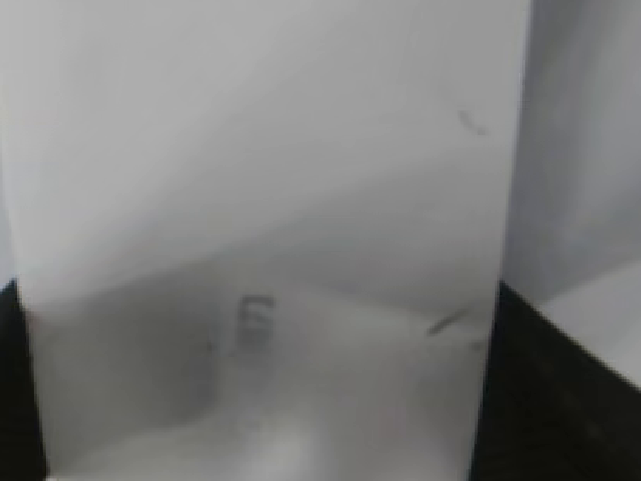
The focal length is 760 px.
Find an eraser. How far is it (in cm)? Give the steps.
Position in the image: (259, 121)
Edges: (3, 184), (510, 184)
Apparent span = 510 − 3 = 507 px
Real span ≈ 6.0 cm
Distance from the camera = focal length × real span ÷ apparent span = 760 × 6.0 ÷ 507 = 9.0 cm
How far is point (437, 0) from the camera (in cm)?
8.2
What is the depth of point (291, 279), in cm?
9.3
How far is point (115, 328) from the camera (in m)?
0.097
